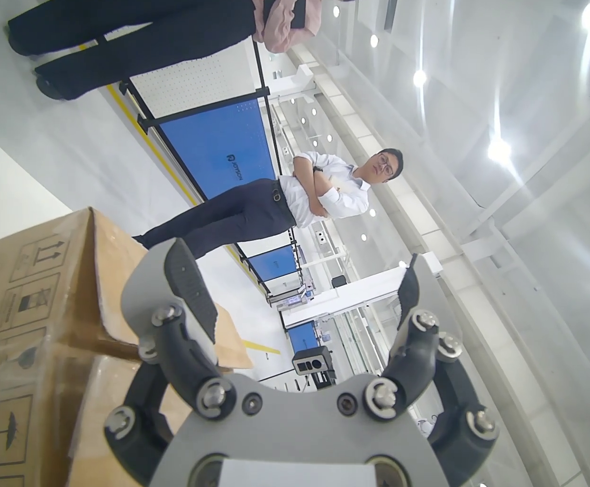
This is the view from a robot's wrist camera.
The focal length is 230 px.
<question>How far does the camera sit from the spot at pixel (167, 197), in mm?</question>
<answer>2115 mm</answer>
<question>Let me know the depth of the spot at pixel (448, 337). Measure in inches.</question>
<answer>2.9 in</answer>
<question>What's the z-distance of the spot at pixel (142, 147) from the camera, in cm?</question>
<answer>192.0 cm</answer>
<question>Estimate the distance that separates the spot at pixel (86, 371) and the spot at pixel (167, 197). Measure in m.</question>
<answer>2.305 m</answer>
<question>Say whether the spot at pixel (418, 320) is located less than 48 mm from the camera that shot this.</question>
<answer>no</answer>
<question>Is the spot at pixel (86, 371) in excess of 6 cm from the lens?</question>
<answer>yes</answer>
